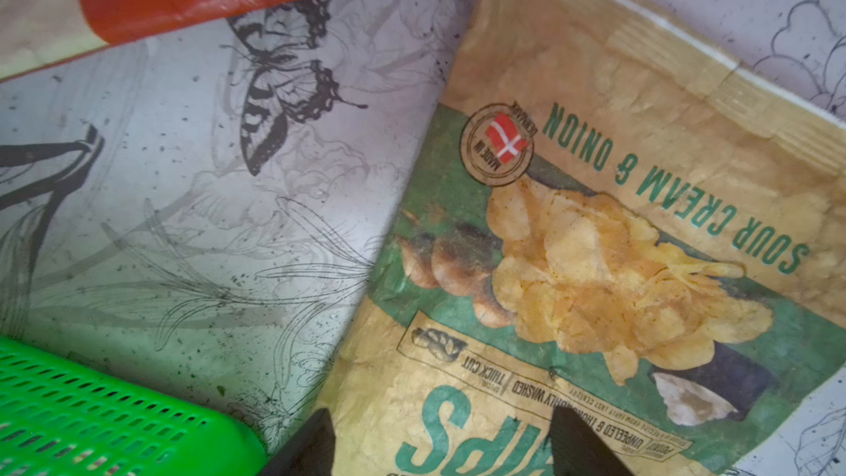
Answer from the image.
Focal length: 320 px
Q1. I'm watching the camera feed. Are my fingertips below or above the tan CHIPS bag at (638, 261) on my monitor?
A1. In the picture, the fingertips are below the tan CHIPS bag at (638, 261).

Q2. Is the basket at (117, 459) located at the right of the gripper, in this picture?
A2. Nope

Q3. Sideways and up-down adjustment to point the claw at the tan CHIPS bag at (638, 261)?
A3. 3.3 inches right and 0.8 inches up to line up with the tan CHIPS bag.

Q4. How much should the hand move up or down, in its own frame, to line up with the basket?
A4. That's 2.2 inches down, gripper frame.

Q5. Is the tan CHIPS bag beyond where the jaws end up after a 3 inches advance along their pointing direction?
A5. Nope

